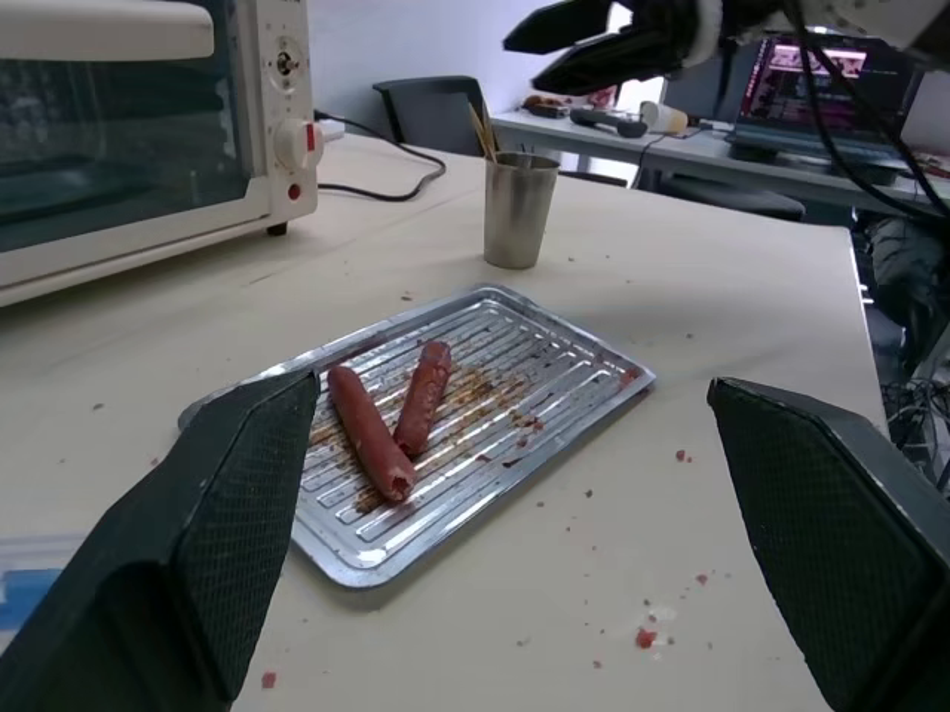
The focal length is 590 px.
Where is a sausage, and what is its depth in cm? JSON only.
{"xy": [388, 466], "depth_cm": 24.6}
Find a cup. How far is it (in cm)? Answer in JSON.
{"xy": [520, 181], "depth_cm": 47.2}
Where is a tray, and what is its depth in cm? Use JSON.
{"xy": [532, 381], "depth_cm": 33.0}
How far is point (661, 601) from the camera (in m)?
0.211
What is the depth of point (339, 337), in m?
0.355
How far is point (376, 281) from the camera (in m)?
0.440
